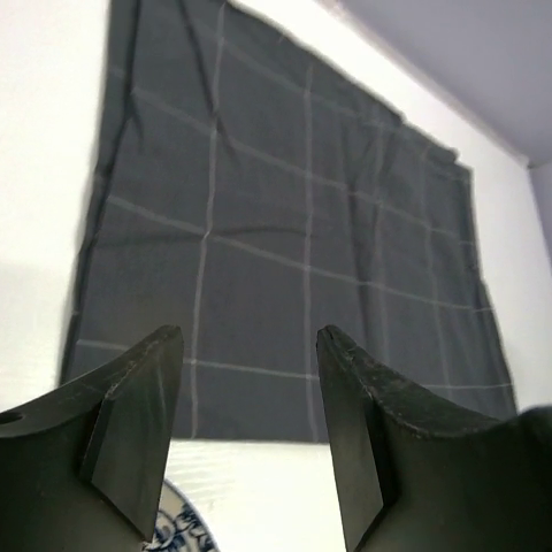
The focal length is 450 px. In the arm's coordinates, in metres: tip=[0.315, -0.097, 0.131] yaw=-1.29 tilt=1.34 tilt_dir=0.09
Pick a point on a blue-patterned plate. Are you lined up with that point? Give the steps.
Blue-patterned plate: pixel (178, 531)
Going straight down, the gripper lands at: (110, 384)
Offset right in the image ≈ 0.038 m
Offset up in the image ≈ -0.073 m
Image right, in the arm's axes = (cos(yaw), sin(yaw)) = (cos(-1.29), sin(-1.29)) = (0.277, -0.961)
Image up, in the arm's axes = (-sin(yaw), cos(yaw)) = (0.961, 0.277)
Move = offset right · image right + offset up · image up = 0.038 · (0.277, -0.961) + (-0.073) · (0.961, 0.277) = (-0.060, -0.057) m
New position = tip + move = (0.315, -0.097) + (-0.060, -0.057) = (0.255, -0.154) m
Distance to move = √((-0.060)² + (-0.057)²) = 0.083 m
Lined up (within 0.02 m)? 0.083 ≥ 0.02, so no
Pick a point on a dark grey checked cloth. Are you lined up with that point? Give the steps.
Dark grey checked cloth: pixel (288, 230)
Going straight down, the gripper lands at: (110, 384)
Offset right in the image ≈ 0.129 m
Offset up in the image ≈ 0.136 m
Image right, in the arm's axes = (cos(yaw), sin(yaw)) = (cos(-1.29), sin(-1.29)) = (0.277, -0.961)
Image up, in the arm's axes = (-sin(yaw), cos(yaw)) = (0.961, 0.277)
Move = offset right · image right + offset up · image up = 0.129 · (0.277, -0.961) + 0.136 · (0.961, 0.277) = (0.166, -0.086) m
New position = tip + move = (0.315, -0.097) + (0.166, -0.086) = (0.481, -0.183) m
Distance to move = √(0.166² + (-0.086)²) = 0.187 m
Lined up (within 0.02 m)? 0.187 ≥ 0.02, so no
